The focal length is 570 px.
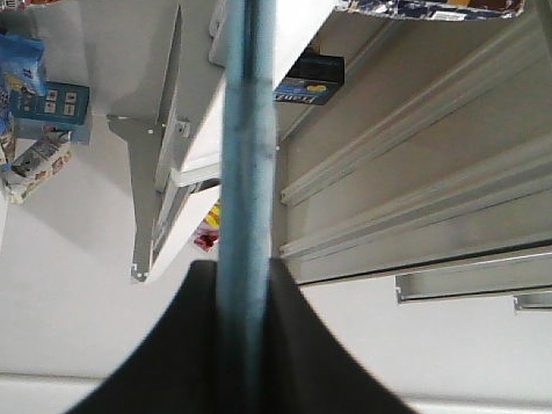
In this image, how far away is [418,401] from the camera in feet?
4.670

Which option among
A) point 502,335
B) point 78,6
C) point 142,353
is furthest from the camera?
point 502,335

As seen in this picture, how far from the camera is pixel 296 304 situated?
98mm

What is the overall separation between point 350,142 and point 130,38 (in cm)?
40.4

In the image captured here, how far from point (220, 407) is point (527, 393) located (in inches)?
61.66

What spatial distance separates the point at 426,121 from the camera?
2.212ft

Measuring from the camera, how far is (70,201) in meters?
1.325

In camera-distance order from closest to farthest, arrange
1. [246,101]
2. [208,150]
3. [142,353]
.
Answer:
1. [142,353]
2. [246,101]
3. [208,150]

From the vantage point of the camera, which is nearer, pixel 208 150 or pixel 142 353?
pixel 142 353

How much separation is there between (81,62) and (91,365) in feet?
2.215

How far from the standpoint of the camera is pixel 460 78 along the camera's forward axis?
1.945ft

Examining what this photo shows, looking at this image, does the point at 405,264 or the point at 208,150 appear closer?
the point at 208,150

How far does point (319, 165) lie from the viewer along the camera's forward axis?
104.0 cm

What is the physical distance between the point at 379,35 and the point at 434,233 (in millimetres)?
318

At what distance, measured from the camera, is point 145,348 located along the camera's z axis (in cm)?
8.2

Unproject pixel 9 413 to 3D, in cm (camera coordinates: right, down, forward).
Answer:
(-56.2, 43.5, 121.8)

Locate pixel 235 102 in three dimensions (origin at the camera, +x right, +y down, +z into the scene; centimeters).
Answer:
(-0.7, -2.0, 10.6)

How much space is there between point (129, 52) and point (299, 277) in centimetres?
53.3

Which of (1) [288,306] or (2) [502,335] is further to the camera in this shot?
(2) [502,335]

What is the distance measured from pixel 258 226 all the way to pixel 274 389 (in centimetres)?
2.9

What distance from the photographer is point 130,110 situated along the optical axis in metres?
1.222

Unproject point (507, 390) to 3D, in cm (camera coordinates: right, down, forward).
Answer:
(55.8, 44.0, 146.6)

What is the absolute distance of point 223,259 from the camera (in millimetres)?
102
